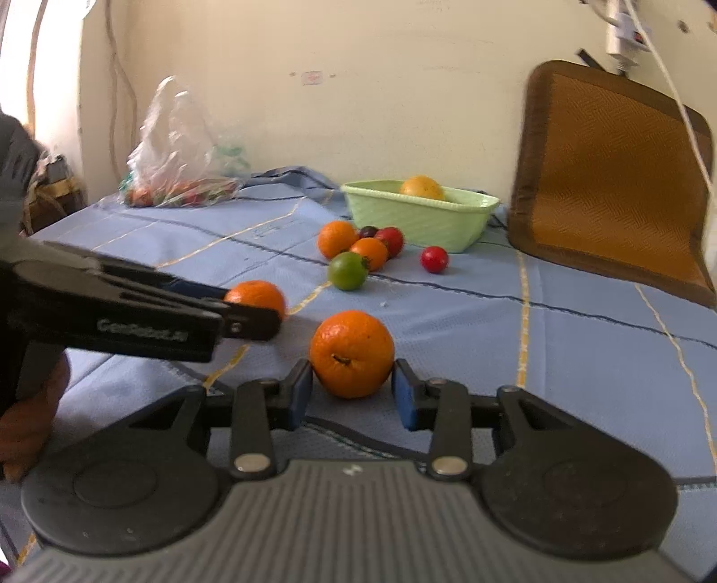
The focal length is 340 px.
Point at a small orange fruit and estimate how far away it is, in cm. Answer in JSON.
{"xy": [260, 294], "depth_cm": 19.6}
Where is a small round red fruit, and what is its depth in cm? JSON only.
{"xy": [434, 258], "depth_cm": 28.9}
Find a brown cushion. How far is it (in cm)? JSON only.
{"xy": [611, 195], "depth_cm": 37.5}
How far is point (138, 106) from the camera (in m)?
0.640
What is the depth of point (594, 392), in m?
0.156
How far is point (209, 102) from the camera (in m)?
0.576
